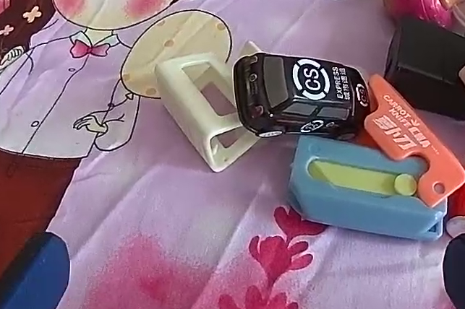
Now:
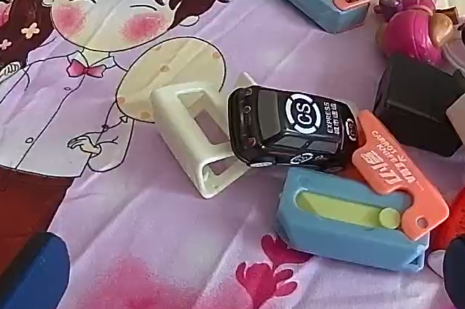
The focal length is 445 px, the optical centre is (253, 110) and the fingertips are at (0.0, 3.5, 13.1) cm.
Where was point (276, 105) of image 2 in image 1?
[283, 71]
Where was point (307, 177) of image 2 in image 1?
[319, 145]
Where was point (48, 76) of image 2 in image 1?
[51, 58]
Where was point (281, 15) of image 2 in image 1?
out of view
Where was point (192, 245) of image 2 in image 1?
[204, 221]
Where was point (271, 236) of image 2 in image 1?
[284, 207]
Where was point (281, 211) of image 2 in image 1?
[293, 182]
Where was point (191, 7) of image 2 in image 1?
out of view
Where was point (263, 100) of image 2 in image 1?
[269, 67]
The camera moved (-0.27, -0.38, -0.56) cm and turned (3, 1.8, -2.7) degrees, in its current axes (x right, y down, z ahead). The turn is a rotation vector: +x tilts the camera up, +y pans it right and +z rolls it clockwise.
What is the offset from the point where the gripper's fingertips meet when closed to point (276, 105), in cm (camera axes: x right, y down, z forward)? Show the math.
Match in image 1: (283, 71)
Lens distortion: small
Without the rotation = (283, 71) rotated by (-3, -1.8, 2.7) degrees = (270, 96)
Shift in y = 96 − 105 = -9 px, too small to triangulate
Depth by eye ≈ 18.1 cm
Right of the camera = (x − centre x) × depth / focal length = (276 − 253) × 18.1 / 445 = 0.9 cm
Down from the camera = (y − centre y) × depth / focal length = (105 − 110) × 18.1 / 445 = -0.2 cm
Offset = (right, down, depth) − fingertips = (0.9, -0.2, 18.1) − (0.0, 3.5, 13.1) = (0.9, -3.7, 5.0) cm
Between the fingers? no
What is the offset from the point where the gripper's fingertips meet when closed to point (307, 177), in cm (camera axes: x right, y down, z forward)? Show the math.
Match in image 1: (319, 145)
Lens distortion: small
Without the rotation = (319, 145) rotated by (-3, -1.8, 2.7) degrees = (303, 171)
Shift in y = 171 − 177 = -6 px, too small to triangulate
Depth by eye ≈ 19.8 cm
Right of the camera = (x − centre x) × depth / focal length = (307 − 253) × 19.8 / 445 = 2.4 cm
Down from the camera = (y − centre y) × depth / focal length = (177 − 110) × 19.8 / 445 = 3.0 cm
Offset = (right, down, depth) − fingertips = (2.4, 3.0, 19.8) − (0.0, 3.5, 13.1) = (2.4, -0.5, 6.7) cm
Between the fingers? no
